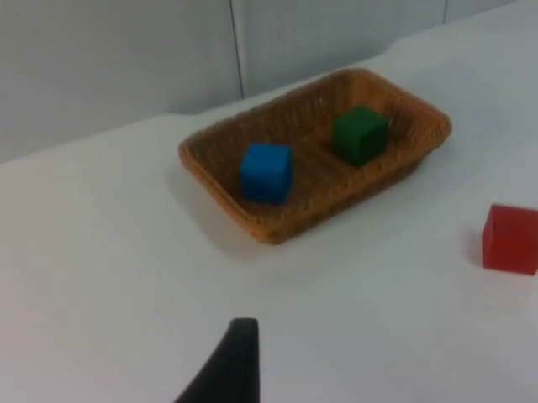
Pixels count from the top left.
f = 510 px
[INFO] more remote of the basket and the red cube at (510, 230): The basket
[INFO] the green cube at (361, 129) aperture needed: 0.067 m
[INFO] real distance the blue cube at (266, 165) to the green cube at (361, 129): 0.129 m
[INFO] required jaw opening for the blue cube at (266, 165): 0.063 m
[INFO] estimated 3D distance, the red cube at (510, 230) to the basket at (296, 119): 0.307 m
